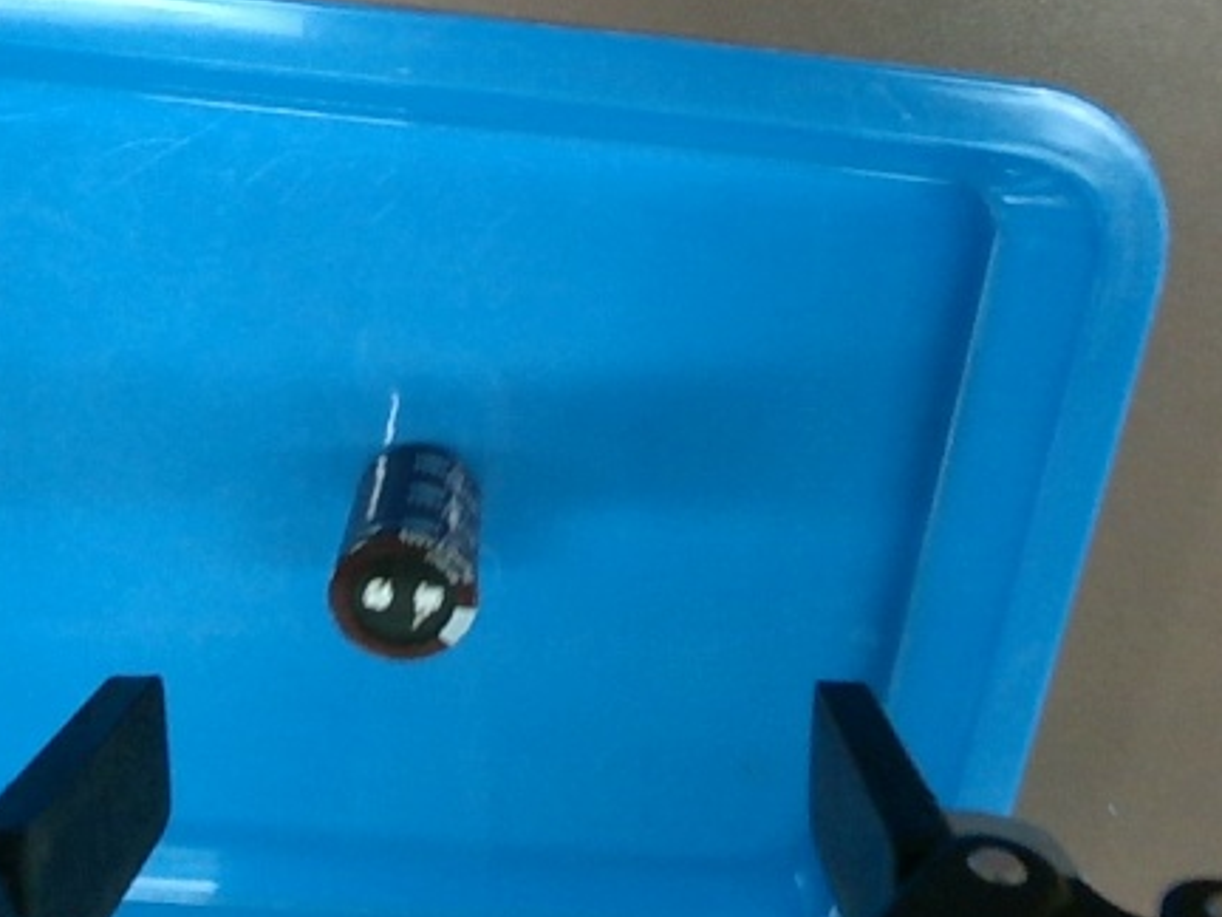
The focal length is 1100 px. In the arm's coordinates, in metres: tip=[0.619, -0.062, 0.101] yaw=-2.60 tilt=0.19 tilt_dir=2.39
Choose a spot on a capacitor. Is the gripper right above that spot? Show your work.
Capacitor: at (408, 553)
Where the gripper would land: (492, 469)
Offset right in the picture ≈ -0.016 m
Offset up in the picture ≈ 0.003 m
Picture right, in the arm's axes = (cos(yaw), sin(yaw)) = (cos(-2.60), sin(-2.60)) = (-0.857, -0.516)
Picture up, in the arm's axes = (-sin(yaw), cos(yaw)) = (0.516, -0.857)
Move = offset right × picture right + offset up × picture up = -0.016 × (-0.857, -0.516) + 0.003 × (0.516, -0.857) = (0.015, 0.006) m
New position = tip + move = (0.619, -0.062) + (0.015, 0.006) = (0.634, -0.056) m
Length of the move = √(0.015² + 0.006²) = 0.016 m
Lined up (within 0.02 m)? 0.016 < 0.02, so yes
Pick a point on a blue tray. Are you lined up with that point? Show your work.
Blue tray: at (717, 349)
Where the gripper would land: (492, 469)
Offset right in the picture ≈ 0.055 m
Offset up in the picture ≈ 0.029 m
Picture right, in the arm's axes = (cos(yaw), sin(yaw)) = (cos(-2.60), sin(-2.60)) = (-0.857, -0.516)
Picture up, in the arm's axes = (-sin(yaw), cos(yaw)) = (0.516, -0.857)
Move = offset right × picture right + offset up × picture up = 0.055 × (-0.857, -0.516) + 0.029 × (0.516, -0.857) = (-0.032, -0.053) m
New position = tip + move = (0.619, -0.062) + (-0.032, -0.053) = (0.587, -0.115) m
Length of the move = √((-0.032)² + (-0.053)²) = 0.062 m
Lined up (within 0.02 m)? 0.062 ≥ 0.02, so no
